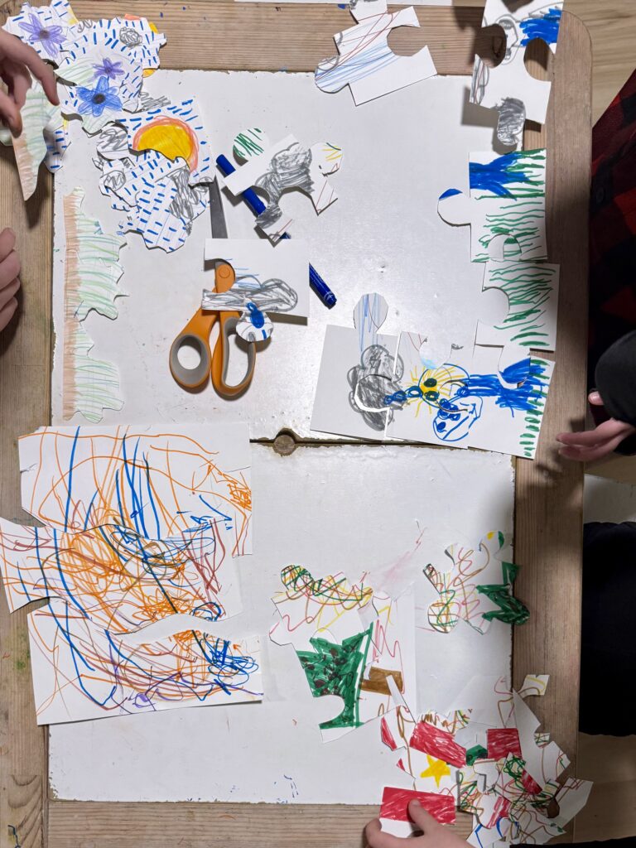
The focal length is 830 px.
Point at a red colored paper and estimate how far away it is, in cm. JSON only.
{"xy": [426, 799], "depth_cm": 70.4}
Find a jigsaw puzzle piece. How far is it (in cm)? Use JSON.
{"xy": [358, 375], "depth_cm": 70.9}
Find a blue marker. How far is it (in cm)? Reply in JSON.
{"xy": [262, 207], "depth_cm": 71.0}
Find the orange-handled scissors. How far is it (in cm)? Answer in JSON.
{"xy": [205, 325], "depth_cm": 71.0}
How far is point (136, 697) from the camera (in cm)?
70.9
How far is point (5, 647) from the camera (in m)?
0.71
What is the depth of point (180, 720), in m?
0.71
